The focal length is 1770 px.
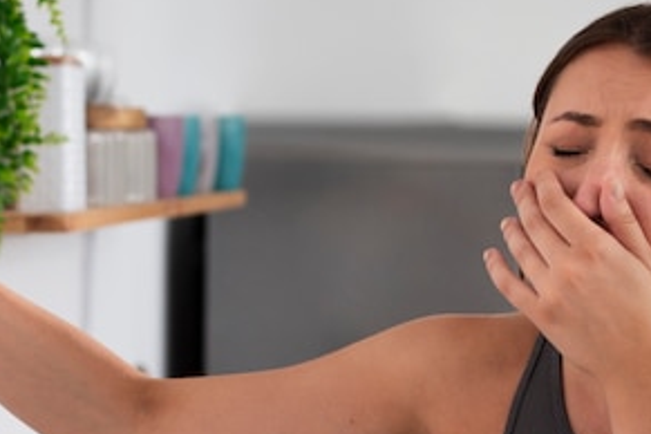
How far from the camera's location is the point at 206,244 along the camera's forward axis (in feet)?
9.58

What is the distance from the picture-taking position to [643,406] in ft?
3.85

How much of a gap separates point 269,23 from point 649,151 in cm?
190

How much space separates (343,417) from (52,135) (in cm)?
44

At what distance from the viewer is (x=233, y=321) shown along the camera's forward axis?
2.90 m

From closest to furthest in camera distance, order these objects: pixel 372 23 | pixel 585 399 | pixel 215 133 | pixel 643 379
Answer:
pixel 643 379, pixel 585 399, pixel 215 133, pixel 372 23

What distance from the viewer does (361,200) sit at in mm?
2894

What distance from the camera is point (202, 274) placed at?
118 inches

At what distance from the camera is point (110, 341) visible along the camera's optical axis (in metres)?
2.54

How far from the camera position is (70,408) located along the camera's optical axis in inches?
58.9

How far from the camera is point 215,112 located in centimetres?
303

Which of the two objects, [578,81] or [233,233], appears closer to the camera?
[578,81]

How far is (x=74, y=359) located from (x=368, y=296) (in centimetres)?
142

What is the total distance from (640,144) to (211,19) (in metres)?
1.82

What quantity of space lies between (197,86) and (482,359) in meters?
1.50

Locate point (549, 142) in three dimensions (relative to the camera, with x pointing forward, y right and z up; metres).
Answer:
(1.31, 0.17, 0.06)

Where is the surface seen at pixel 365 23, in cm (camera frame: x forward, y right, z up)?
(311, 7, 34)

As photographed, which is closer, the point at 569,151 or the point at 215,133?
the point at 569,151

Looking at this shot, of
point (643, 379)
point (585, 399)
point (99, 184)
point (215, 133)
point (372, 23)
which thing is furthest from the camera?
point (372, 23)

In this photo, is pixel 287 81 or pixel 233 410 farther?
pixel 287 81

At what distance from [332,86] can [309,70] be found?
5 cm

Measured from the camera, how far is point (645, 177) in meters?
1.27

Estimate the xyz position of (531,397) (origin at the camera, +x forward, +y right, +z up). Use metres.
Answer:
(1.48, 0.17, -0.15)
